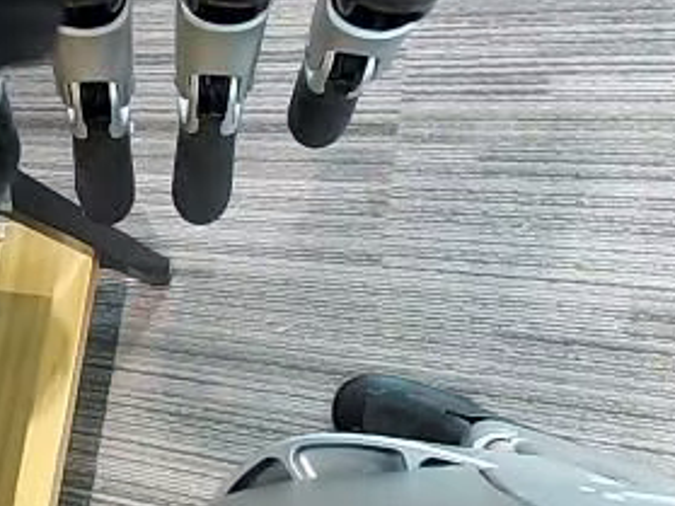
Roughly how far is the carpet located at (625,105) from point (97,361) in the actual scene? Reply in plain English. -> In the real scene, the carpet located at (625,105) and point (97,361) are separated by 452 mm, point to point.
Taking depth into account, what's the distance between point (668,427) and point (339,3)? Reply in plain English. -> Point (339,3) lies at a distance from point (668,427) of about 485 mm.
Looking at this photo, what's the depth of the carpet located at (625,105)? Reply in plain English. -> The carpet located at (625,105) lies at roughly 578 mm from the camera.
Which is the more distant of point (339,3) and point (639,37)? Reply in plain English. -> In terms of distance to the camera, between point (339,3) and point (639,37) the larger belongs to point (639,37).
Measure point (361,165) to point (243,296), straight line. Reply in plain English. -> The distance of point (361,165) from point (243,296) is about 141 mm.
How far is point (422,139) away from point (639,37)? Reply in plain English. -> The 3D distance between point (422,139) and point (639,37) comes to 164 mm.
Check whether the distance from the camera to point (361,165) is below 1000 mm. Return a boolean. -> True
